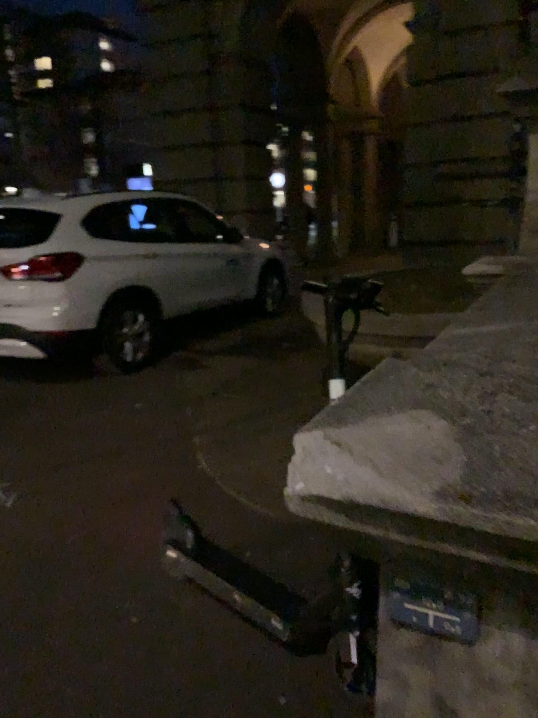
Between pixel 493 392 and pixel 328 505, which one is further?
pixel 493 392

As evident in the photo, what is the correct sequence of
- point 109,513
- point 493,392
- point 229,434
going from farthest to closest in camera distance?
point 229,434, point 109,513, point 493,392

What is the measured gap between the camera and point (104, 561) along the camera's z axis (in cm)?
238

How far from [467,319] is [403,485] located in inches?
35.4

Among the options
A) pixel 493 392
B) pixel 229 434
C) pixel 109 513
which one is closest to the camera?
pixel 493 392

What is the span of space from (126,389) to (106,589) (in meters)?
2.50

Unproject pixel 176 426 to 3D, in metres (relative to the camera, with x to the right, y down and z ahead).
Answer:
(-0.58, 0.48, 3.81)

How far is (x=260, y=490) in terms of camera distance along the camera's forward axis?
2924 mm

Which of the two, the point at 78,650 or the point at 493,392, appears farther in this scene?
the point at 78,650

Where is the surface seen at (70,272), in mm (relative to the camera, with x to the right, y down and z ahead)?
(-1515, -605, 4602)

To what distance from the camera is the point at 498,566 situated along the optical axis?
621mm

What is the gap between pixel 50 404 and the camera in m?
4.27

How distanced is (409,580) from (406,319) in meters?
2.28

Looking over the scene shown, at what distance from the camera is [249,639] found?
194cm

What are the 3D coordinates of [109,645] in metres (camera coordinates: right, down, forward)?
(-0.51, 0.94, 1.93)

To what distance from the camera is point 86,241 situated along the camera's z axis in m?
4.87

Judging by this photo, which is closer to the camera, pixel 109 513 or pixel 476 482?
pixel 476 482

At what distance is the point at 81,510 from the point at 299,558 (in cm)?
108

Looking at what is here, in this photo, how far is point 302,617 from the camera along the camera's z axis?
1.80 meters

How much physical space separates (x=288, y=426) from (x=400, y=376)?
2.71 meters

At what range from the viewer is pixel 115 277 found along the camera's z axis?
4.98m

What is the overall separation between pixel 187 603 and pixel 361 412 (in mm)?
1547

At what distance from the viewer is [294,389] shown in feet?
14.4
